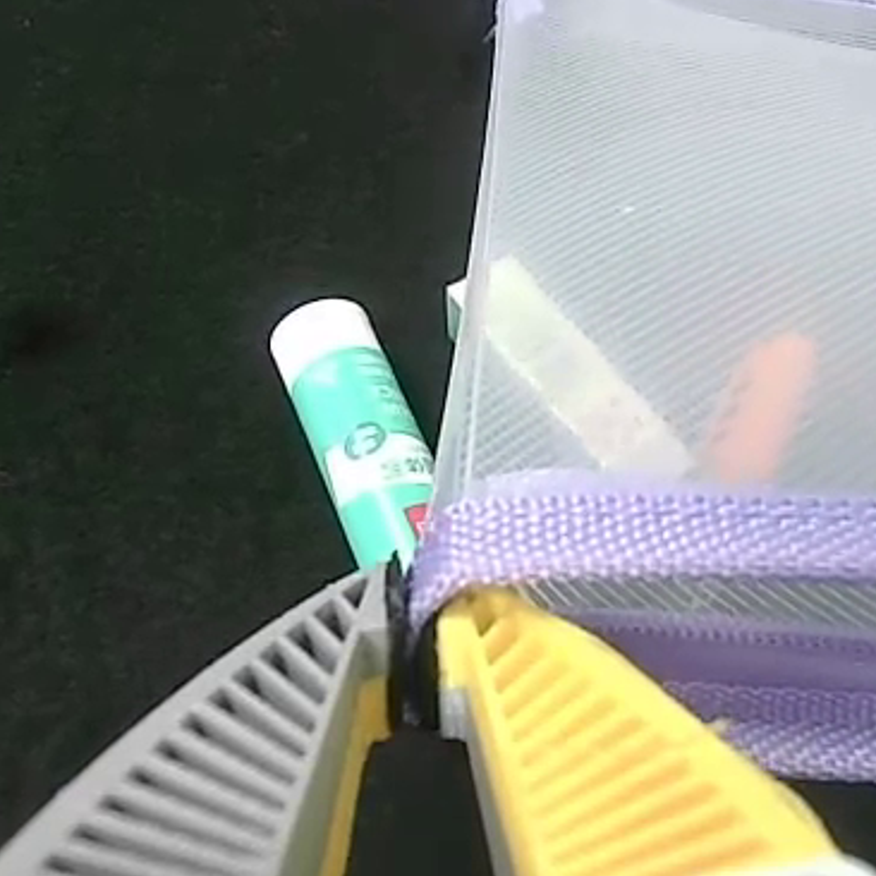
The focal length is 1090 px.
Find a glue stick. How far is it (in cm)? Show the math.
Position in the image: (353, 429)
Edges: (312, 451), (410, 411)
Apparent size = √((410 − 312)² + (451 − 411)²) = 106 px
Physical size ≈ 1.9 cm
Depth = focal length × physical size / apparent size = 1090 × 1.9 / 106 = 19.5 cm
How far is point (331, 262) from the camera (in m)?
0.241
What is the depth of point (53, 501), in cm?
20.6
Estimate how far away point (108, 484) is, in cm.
20.9
